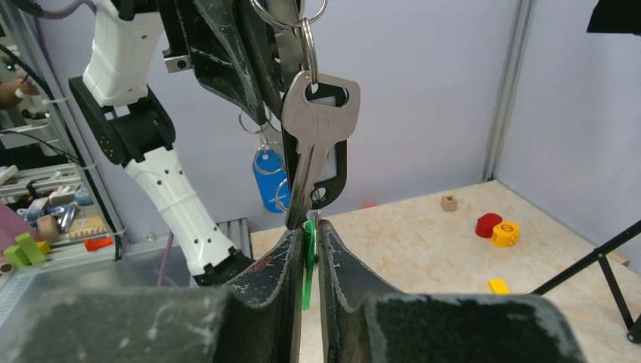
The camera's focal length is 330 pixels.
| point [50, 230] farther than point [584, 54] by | 15 centimetres. |
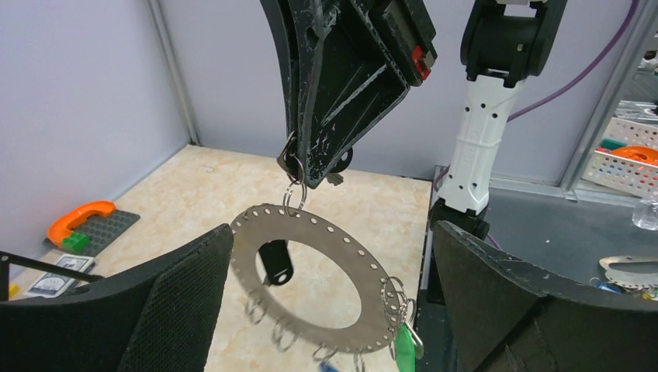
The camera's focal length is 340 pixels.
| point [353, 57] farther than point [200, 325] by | 6 centimetres. |
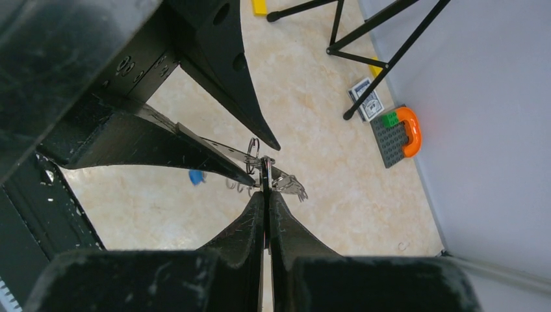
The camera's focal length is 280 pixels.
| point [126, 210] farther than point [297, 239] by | 37 centimetres. |
